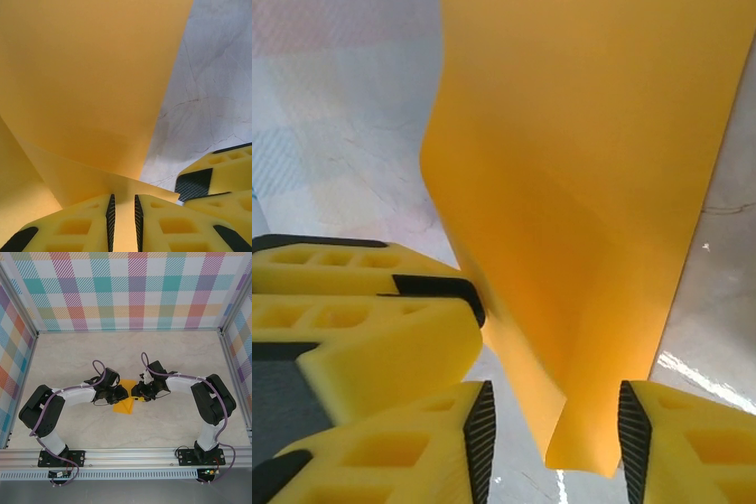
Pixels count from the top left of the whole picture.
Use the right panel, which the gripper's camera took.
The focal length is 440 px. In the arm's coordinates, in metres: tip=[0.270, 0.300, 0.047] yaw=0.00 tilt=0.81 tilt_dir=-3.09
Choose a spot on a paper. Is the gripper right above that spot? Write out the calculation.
Paper: at (599, 190)
Going straight down, the gripper lands at: (654, 325)
Offset right in the picture ≈ -0.020 m
Offset up in the picture ≈ 0.032 m
Picture right, in the arm's axes = (cos(yaw), sin(yaw)) = (cos(0.00), sin(0.00)) = (1.000, 0.000)
Picture up, in the arm's axes = (-sin(yaw), cos(yaw)) = (0.000, 1.000)
Move = offset right · picture right + offset up · picture up = -0.020 · (1.000, 0.000) + 0.032 · (0.000, 1.000) = (-0.020, 0.032) m
Target = tip + move = (0.270, 0.300) + (-0.020, 0.032) = (0.250, 0.332) m
Length of the move = √((-0.020)² + 0.032²) = 0.038 m
Lined up (within 0.02 m)? 0.038 ≥ 0.02, so no
